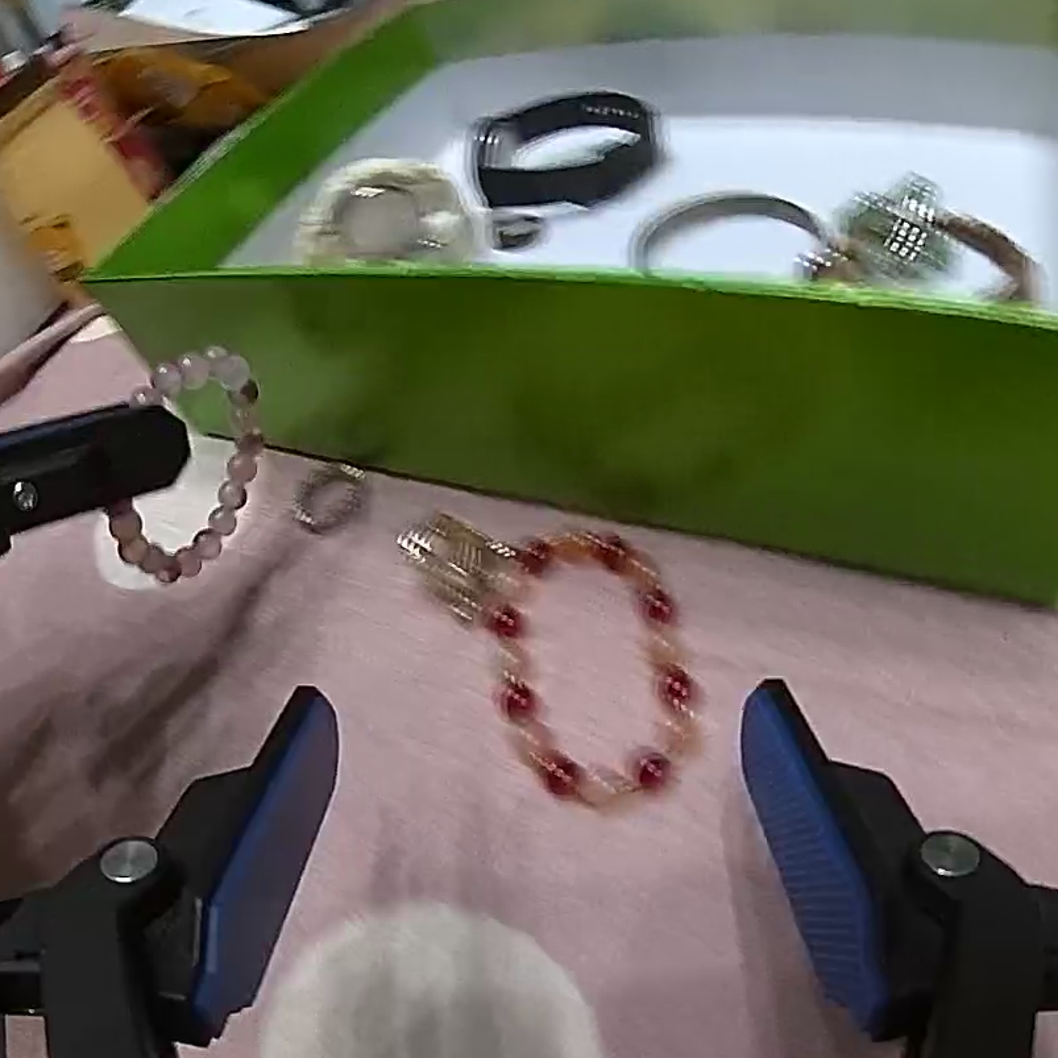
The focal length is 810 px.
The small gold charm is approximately 0.019 meters in width.
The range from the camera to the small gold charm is 0.199 meters.
